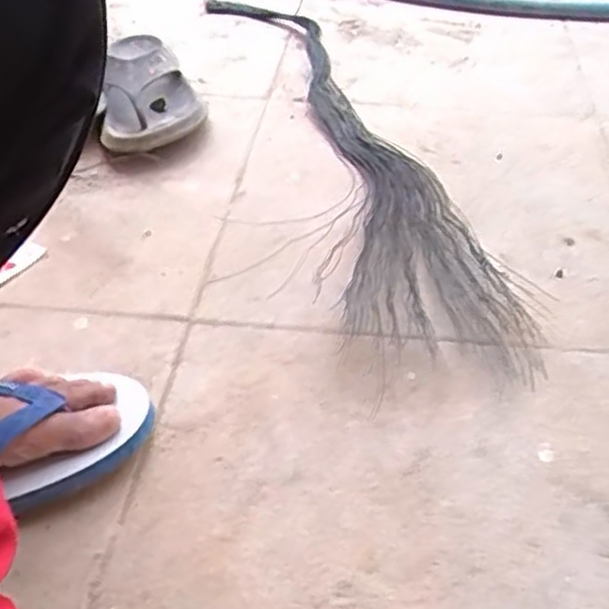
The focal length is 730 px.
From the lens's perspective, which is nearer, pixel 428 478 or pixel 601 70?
pixel 428 478

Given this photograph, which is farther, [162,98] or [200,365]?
[162,98]

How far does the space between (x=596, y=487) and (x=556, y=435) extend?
0.047m

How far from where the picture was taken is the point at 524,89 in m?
0.933

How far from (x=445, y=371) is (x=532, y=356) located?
0.074 m

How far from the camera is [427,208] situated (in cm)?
71.6

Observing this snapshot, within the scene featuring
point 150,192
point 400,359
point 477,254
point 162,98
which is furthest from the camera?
point 162,98

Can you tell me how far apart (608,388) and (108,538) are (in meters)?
0.379

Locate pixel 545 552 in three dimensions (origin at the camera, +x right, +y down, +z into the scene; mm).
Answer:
(151, 155, 461)

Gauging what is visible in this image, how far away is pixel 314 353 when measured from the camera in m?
0.595

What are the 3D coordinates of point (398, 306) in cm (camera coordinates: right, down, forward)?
(7.8, 0.2, 59.9)

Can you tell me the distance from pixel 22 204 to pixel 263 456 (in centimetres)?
23.9

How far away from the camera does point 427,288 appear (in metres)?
0.612

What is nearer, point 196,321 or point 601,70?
point 196,321

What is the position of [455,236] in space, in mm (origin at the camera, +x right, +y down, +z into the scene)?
(140, -63, 674)

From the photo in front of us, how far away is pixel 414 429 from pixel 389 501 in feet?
0.216

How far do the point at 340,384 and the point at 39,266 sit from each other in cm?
31.1

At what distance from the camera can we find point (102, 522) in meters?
0.489

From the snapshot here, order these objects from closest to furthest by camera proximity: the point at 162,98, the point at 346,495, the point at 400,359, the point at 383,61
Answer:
the point at 346,495 < the point at 400,359 < the point at 162,98 < the point at 383,61

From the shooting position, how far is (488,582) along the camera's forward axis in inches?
17.69

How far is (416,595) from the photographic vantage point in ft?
1.457

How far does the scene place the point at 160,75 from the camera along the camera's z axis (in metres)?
0.873

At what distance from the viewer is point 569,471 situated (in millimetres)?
505
